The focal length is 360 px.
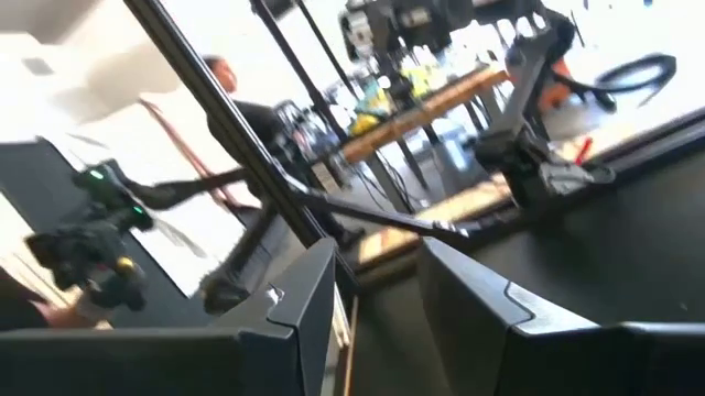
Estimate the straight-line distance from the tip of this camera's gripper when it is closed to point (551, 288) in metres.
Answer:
0.429

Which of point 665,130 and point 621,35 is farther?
point 621,35

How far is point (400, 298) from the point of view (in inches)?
23.45

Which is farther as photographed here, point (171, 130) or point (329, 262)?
point (171, 130)

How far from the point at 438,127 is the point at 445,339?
2.918 m

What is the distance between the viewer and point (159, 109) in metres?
2.720

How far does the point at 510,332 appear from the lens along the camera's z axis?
0.060 m

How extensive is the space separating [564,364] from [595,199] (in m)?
0.595

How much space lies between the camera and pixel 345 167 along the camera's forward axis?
171.0 cm

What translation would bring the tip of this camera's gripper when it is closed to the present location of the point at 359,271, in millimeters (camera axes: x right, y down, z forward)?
(8, 130, 600)

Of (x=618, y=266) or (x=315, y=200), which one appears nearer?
(x=618, y=266)

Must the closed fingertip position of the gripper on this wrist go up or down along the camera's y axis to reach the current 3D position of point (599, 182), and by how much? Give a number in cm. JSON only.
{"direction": "up", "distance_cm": 3.9}

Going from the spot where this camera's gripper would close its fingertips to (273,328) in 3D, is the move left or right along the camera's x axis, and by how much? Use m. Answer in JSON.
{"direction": "left", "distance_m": 0.023}

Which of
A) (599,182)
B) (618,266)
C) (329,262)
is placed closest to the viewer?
(329,262)

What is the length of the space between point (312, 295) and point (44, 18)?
4380mm

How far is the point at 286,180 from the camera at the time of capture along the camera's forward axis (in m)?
0.584

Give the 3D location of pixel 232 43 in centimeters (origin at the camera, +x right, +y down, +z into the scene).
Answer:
(-101.0, -131.3, 308.0)

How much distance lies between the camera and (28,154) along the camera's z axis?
6.003 feet

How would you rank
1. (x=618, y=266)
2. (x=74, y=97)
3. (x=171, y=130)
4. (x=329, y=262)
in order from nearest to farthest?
(x=329, y=262), (x=618, y=266), (x=171, y=130), (x=74, y=97)

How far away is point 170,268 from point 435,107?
2.023m

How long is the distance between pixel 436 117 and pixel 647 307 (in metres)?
1.212

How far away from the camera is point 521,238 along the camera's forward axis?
55.6 cm

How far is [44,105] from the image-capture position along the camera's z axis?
3006mm

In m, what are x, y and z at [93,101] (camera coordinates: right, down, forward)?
(-2.402, -0.880, 3.325)

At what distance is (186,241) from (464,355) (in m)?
2.778

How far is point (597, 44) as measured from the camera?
3357 mm

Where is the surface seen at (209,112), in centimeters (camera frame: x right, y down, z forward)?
(-21.1, -12.5, 54.0)
